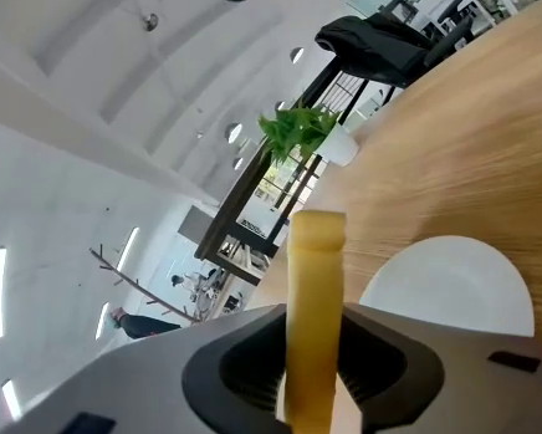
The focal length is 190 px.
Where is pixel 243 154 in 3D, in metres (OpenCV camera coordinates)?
(-1.199, -2.559, 7.656)

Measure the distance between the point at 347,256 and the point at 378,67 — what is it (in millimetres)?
1009

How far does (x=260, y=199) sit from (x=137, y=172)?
634.5 cm

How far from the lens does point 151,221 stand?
5095 millimetres

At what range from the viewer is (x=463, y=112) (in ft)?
0.531

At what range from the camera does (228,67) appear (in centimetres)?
443.2

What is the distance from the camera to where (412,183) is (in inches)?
8.49

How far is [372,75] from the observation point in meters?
0.724

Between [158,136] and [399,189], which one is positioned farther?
[158,136]

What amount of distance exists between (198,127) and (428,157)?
6.254 metres

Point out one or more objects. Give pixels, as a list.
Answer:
- bread slice (315, 272)

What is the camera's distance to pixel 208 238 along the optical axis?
0.783m

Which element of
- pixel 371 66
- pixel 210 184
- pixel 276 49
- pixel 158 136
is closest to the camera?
pixel 371 66

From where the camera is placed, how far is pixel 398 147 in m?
0.296

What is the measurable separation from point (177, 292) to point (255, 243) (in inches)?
217.50

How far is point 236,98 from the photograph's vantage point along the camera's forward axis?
5.872 m

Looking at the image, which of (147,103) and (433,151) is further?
(147,103)

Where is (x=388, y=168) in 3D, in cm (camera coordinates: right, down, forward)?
(21.3, -9.1, 29.5)
